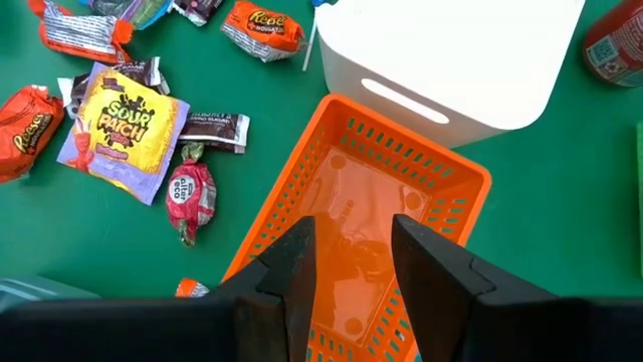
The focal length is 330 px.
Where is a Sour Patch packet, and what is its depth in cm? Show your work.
Position in the image: (119, 145)
Edge pixels: (102, 177), (144, 87)
Apparent size = √((144 - 102)² + (177 - 87)²) = 99 px
True size ≈ 7.2 cm
Depth = focal length × true size / apparent size = 330 × 7.2 / 99 = 24.0 cm
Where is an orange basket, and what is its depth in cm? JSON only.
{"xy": [367, 171], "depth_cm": 24.9}
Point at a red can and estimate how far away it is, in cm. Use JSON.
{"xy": [613, 44], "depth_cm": 24.1}
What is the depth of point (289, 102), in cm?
25.9
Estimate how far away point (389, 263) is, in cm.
23.8
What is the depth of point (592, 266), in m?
0.244
